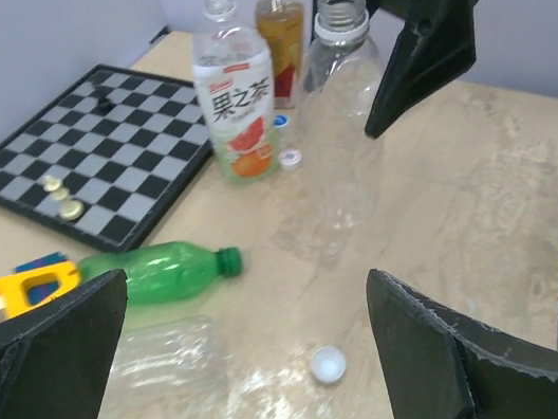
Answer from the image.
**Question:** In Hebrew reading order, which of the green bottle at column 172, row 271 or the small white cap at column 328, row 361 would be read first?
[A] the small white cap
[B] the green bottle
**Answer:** [A]

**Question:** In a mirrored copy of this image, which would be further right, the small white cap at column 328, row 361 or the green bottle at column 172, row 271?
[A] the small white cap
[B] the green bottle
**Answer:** [B]

